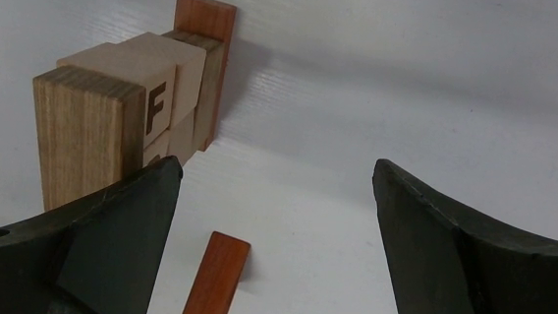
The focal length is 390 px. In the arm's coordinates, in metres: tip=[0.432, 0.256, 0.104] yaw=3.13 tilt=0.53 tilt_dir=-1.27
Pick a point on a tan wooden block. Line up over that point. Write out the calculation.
Tan wooden block: at (89, 111)
Spot straight below the gripper: (307, 96)
Error right in the picture ≈ -0.049 m
Error up in the picture ≈ 0.031 m (measured parallel to the ground, though from here the point appears below the landing spot)
Picture right, in the arm's axes = (cos(yaw), sin(yaw)) = (cos(3.13), sin(3.13)) = (-1.000, 0.012)
Picture up, in the arm's axes = (-sin(yaw), cos(yaw)) = (-0.012, -1.000)
Move = error right × picture right + error up × picture up = -0.049 × (-1.000, 0.012) + 0.031 × (-0.012, -1.000) = (0.049, -0.032) m
Target = tip + move = (0.432, 0.256) + (0.049, -0.032) = (0.481, 0.224) m
Length of the move = √(0.049² + (-0.032)²) = 0.059 m
Lined up before the move (within 0.02 m)? 0.059 ≥ 0.02, so no
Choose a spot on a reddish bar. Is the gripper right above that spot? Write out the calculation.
Reddish bar: at (207, 305)
Spot straight below the gripper: (307, 96)
Error right in the picture ≈ -0.062 m
Error up in the picture ≈ -0.145 m
Picture right, in the arm's axes = (cos(yaw), sin(yaw)) = (cos(3.13), sin(3.13)) = (-1.000, 0.012)
Picture up, in the arm's axes = (-sin(yaw), cos(yaw)) = (-0.012, -1.000)
Move = error right × picture right + error up × picture up = -0.062 × (-1.000, 0.012) + (-0.145) × (-0.012, -1.000) = (0.064, 0.144) m
Target = tip + move = (0.432, 0.256) + (0.064, 0.144) = (0.496, 0.400) m
Length of the move = √(0.064² + 0.144²) = 0.158 m
Lined up (within 0.02 m)? 0.158 ≥ 0.02, so no
